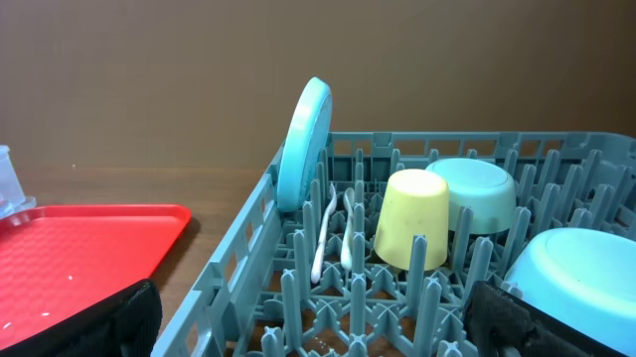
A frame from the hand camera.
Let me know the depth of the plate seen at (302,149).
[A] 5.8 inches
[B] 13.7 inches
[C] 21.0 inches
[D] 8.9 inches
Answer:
[B]
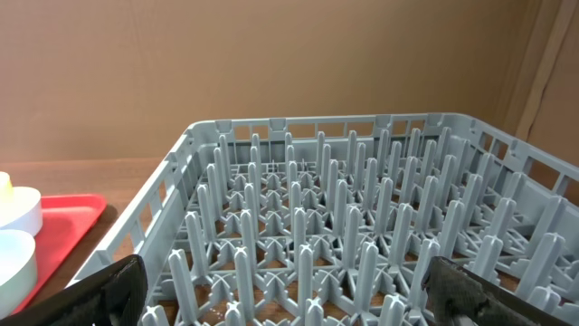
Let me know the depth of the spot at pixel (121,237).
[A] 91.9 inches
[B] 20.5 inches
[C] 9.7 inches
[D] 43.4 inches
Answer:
[C]
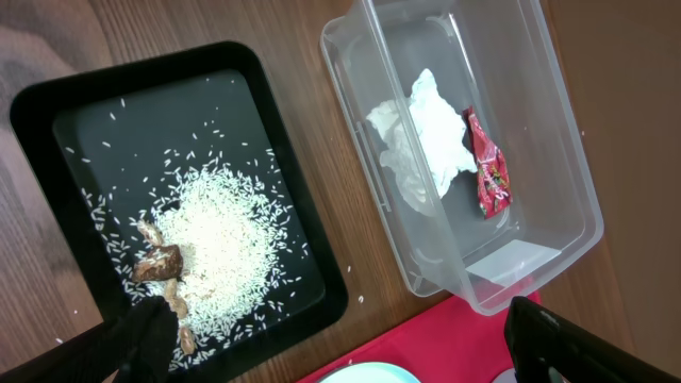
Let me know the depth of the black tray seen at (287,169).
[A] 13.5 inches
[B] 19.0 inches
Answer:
[A]
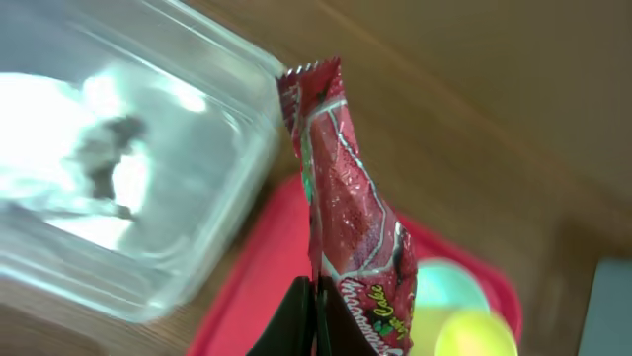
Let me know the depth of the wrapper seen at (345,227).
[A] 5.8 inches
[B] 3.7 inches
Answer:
[B]
